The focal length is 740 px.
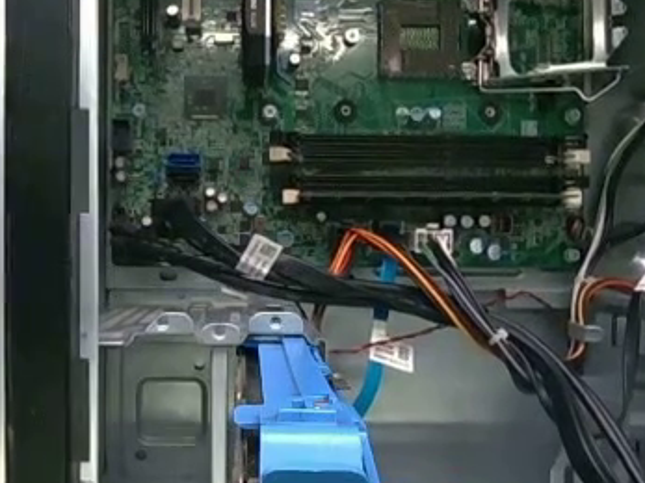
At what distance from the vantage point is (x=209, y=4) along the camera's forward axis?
372mm

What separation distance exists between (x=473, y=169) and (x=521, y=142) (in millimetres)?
29

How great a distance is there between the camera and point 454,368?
40.8cm

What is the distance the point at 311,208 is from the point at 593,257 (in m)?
0.146

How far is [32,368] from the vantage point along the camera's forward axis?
211 mm

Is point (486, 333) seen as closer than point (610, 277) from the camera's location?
Yes

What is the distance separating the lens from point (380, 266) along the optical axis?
0.376 meters

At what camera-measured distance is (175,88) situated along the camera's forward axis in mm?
371

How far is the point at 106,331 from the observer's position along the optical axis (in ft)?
0.799

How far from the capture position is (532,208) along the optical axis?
0.393 meters

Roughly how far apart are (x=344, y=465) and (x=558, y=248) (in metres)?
0.302

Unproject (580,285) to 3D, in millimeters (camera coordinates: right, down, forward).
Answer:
(129, 22, 382)

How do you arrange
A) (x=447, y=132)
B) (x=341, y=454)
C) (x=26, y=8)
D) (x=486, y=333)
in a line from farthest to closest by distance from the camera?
(x=447, y=132)
(x=486, y=333)
(x=26, y=8)
(x=341, y=454)

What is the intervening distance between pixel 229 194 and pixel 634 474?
0.218 metres

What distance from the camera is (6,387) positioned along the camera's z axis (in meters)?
0.210

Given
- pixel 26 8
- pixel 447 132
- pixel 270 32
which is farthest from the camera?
pixel 447 132

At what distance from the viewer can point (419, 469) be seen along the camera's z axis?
1.324 feet

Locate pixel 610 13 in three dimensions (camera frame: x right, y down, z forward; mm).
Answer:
(139, -110, 371)

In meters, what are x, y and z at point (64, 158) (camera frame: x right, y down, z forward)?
(-0.077, -0.025, 0.213)

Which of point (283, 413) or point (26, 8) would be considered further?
point (26, 8)

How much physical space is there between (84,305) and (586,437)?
20.0 cm

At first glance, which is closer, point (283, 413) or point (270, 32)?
point (283, 413)

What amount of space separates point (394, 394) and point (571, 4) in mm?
225
